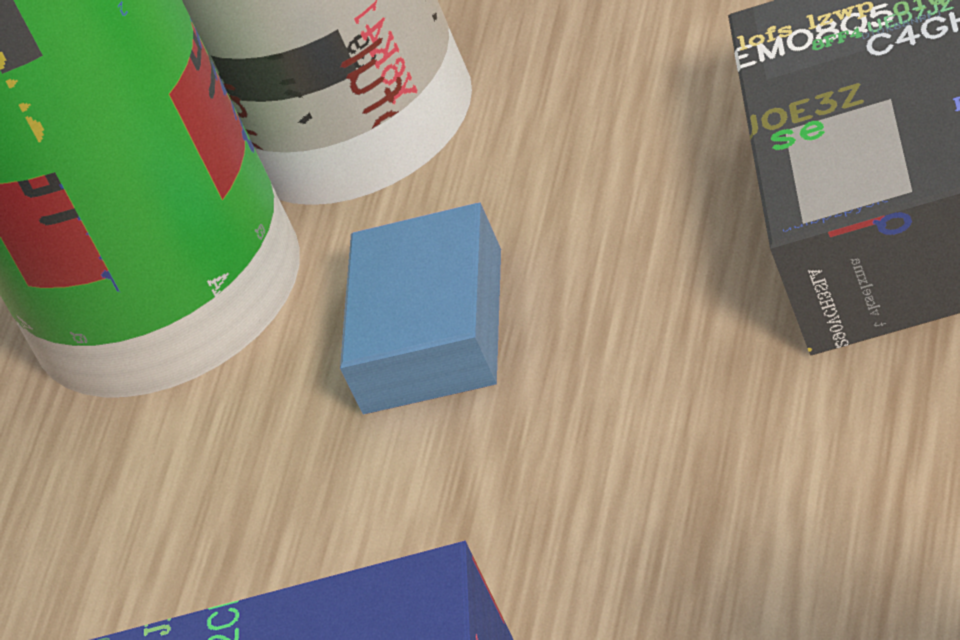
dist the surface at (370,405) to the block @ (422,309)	2.1cm
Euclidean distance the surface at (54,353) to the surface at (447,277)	8.6cm
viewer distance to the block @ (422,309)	69.8cm
